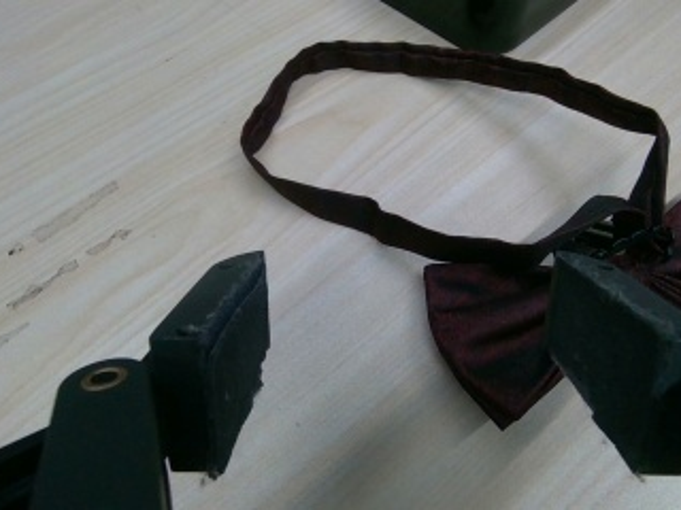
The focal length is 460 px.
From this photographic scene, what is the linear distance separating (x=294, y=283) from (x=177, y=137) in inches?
3.74

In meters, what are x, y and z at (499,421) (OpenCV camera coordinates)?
(0.045, 0.047, 0.127)

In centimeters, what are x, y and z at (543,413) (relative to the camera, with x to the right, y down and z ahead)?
(6.4, 5.0, 14.0)

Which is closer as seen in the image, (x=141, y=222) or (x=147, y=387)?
(x=147, y=387)

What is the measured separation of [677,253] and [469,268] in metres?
0.067

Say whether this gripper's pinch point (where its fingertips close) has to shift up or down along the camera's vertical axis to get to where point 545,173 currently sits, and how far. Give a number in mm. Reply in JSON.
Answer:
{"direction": "up", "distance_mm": 40}

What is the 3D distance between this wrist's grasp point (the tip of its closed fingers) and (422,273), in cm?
5.6

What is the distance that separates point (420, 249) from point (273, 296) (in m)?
0.056

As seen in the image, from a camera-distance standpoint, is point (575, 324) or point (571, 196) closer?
point (575, 324)

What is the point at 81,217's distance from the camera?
0.198 metres

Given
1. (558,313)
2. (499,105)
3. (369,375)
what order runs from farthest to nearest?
1. (499,105)
2. (369,375)
3. (558,313)

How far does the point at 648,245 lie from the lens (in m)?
0.133

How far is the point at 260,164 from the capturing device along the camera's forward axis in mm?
191

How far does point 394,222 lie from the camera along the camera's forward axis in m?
0.165

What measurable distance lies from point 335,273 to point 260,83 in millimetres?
109

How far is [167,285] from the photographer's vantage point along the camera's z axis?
7.02 inches

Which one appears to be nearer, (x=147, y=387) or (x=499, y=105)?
(x=147, y=387)

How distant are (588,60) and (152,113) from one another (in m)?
0.205

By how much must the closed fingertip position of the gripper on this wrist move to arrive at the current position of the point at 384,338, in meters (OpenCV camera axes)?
(-0.001, 0.021, 0.045)

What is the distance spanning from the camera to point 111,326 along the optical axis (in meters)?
0.173

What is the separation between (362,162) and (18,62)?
7.80 inches

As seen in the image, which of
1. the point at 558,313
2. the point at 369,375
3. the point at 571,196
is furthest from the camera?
the point at 571,196

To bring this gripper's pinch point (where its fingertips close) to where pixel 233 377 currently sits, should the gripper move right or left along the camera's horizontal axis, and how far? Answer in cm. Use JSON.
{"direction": "left", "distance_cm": 3.5}

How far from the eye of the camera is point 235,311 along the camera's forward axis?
8.3 cm

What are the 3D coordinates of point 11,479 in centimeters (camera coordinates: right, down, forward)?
(-4.4, 3.0, 6.5)

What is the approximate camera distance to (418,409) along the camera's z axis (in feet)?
0.478

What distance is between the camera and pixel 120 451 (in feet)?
0.187
